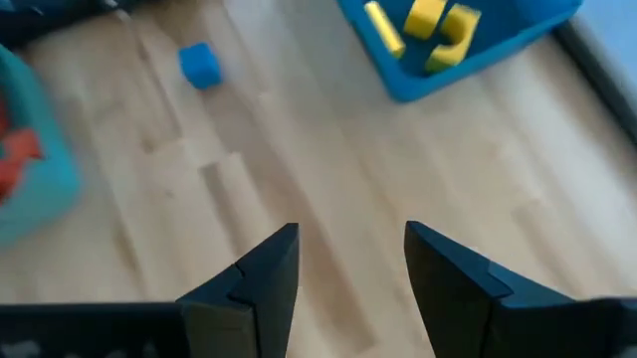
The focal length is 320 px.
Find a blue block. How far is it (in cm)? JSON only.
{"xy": [197, 60], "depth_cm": 32.4}
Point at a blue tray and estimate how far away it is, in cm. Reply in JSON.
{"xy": [516, 20], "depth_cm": 35.8}
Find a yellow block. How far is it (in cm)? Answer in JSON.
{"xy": [463, 16], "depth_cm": 32.8}
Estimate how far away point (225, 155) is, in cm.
33.6
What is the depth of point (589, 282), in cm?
30.8
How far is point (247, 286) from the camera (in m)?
0.065
